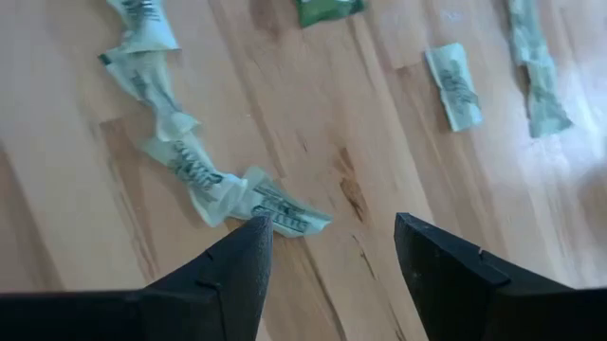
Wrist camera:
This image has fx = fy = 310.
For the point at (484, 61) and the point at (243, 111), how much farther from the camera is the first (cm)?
4.6 centimeters
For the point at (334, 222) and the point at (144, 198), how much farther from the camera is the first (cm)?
2.8 centimeters
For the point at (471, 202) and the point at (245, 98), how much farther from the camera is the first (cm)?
3.9 centimeters
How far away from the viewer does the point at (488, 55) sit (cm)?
23.3 centimeters
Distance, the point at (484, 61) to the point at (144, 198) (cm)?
25.3 centimeters
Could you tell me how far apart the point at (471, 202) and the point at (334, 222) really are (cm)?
10.7 centimeters
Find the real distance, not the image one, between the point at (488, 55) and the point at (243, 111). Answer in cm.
19.0 centimeters
